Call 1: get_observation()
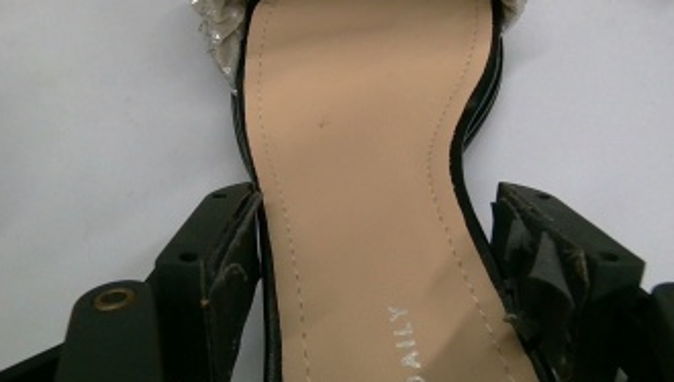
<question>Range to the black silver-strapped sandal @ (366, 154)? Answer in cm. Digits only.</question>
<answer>11.4</answer>
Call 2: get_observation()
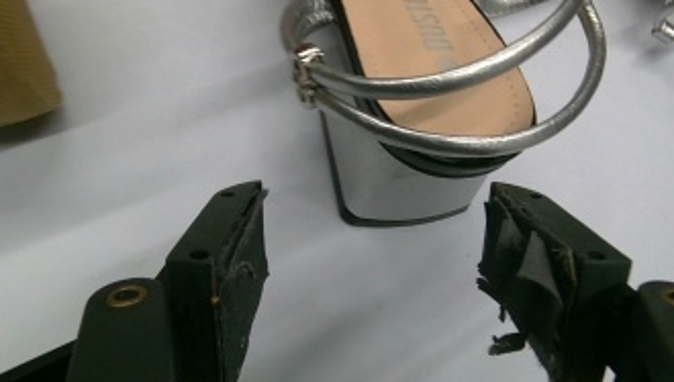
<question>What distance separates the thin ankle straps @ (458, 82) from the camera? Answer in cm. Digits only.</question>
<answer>11.0</answer>
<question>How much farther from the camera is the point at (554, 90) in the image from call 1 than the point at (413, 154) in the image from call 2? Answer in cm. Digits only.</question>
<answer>3.2</answer>
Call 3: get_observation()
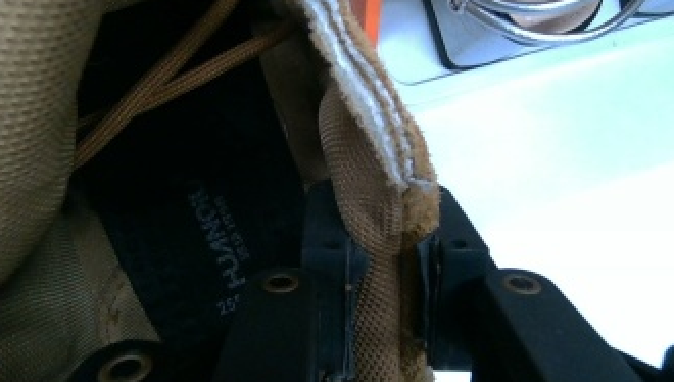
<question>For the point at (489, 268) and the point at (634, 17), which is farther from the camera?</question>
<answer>point at (634, 17)</answer>
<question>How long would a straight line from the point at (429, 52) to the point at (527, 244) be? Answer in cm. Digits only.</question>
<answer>11.8</answer>
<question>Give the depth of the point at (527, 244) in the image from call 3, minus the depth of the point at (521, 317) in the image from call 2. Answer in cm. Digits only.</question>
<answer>15.8</answer>
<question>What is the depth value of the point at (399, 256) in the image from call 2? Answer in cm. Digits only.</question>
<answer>15.1</answer>
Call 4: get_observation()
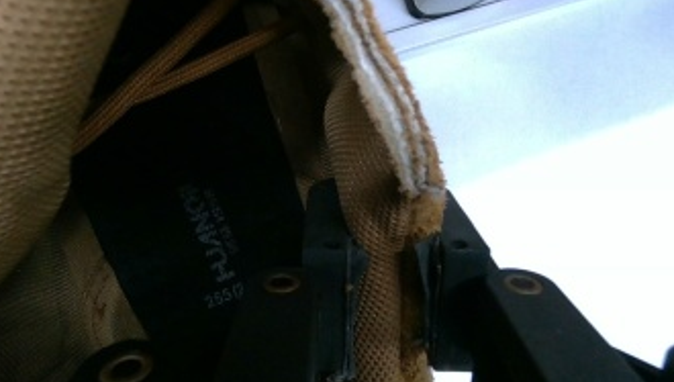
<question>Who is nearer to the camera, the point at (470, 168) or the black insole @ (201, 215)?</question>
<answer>black insole @ (201, 215)</answer>
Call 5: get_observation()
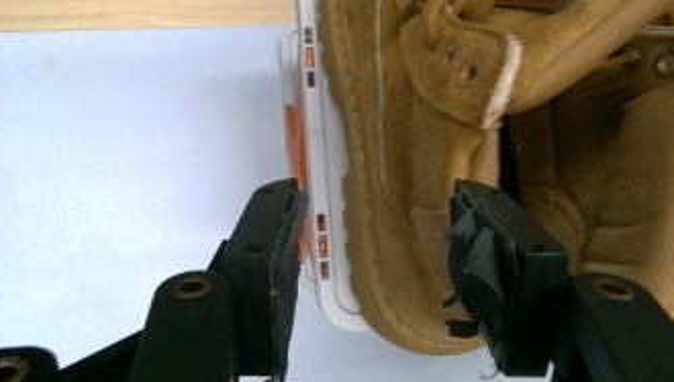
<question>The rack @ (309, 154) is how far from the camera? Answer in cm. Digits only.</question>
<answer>25.1</answer>
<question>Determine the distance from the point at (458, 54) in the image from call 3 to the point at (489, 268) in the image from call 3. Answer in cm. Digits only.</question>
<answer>14.4</answer>
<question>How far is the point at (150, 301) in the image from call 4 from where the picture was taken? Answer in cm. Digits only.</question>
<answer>14.3</answer>
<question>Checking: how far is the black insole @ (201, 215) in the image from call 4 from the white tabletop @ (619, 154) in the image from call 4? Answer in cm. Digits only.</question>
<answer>23.7</answer>
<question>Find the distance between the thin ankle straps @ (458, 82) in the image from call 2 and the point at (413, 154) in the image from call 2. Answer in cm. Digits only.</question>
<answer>2.1</answer>
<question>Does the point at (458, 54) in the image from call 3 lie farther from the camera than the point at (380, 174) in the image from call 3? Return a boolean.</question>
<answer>True</answer>
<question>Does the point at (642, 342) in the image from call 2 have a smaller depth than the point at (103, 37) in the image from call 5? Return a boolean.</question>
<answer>True</answer>
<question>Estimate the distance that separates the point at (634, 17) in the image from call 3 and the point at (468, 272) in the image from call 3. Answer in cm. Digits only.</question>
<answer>22.9</answer>
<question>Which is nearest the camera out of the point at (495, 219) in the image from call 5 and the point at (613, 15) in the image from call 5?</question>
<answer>point at (495, 219) in the image from call 5</answer>
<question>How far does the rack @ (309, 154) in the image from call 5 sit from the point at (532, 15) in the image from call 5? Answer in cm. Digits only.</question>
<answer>14.7</answer>
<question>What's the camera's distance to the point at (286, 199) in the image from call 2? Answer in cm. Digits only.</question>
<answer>15.5</answer>
